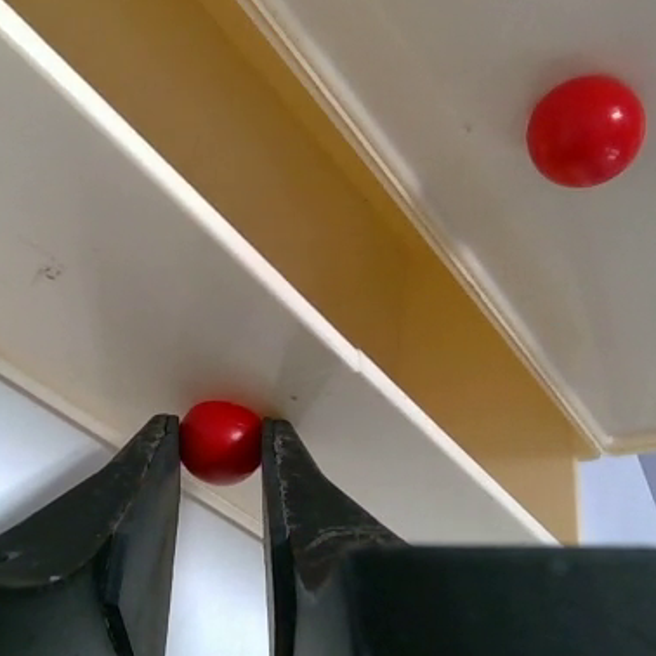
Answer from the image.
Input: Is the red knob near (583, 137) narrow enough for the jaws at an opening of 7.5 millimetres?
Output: no
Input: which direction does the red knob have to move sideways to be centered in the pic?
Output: left
